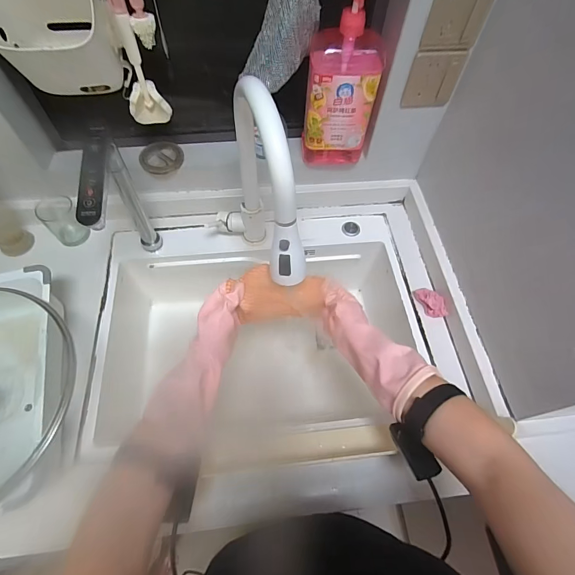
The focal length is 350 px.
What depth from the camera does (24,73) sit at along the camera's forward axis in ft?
1.594

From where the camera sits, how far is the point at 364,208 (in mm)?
797

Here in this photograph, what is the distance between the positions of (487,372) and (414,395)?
0.776 feet

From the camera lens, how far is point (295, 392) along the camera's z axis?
0.786 metres

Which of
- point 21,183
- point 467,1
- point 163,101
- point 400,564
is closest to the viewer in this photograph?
point 400,564

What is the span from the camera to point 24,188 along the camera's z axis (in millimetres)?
664

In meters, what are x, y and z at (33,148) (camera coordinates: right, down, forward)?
(-0.457, -0.249, 0.625)

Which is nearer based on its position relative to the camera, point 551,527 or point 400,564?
point 551,527

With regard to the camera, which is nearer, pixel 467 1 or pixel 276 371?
pixel 467 1

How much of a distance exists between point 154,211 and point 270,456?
53.6 centimetres

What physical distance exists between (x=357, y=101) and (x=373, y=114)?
64mm

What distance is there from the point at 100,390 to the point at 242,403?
0.965ft

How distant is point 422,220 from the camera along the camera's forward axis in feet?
2.361

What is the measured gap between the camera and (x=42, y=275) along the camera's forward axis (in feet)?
1.857

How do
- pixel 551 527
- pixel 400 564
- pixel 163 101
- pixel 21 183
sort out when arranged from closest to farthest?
pixel 551 527 < pixel 400 564 < pixel 163 101 < pixel 21 183

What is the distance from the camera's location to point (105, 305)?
0.666m

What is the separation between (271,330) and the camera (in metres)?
0.808

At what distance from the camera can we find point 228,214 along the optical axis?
0.694 m

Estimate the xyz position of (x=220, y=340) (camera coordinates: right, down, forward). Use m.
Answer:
(-0.089, 0.070, 0.462)

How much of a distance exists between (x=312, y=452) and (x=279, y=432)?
60 mm

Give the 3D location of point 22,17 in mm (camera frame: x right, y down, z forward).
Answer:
(-376, -383, 493)

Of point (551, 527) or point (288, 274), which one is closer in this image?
point (551, 527)

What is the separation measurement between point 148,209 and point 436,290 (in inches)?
24.01
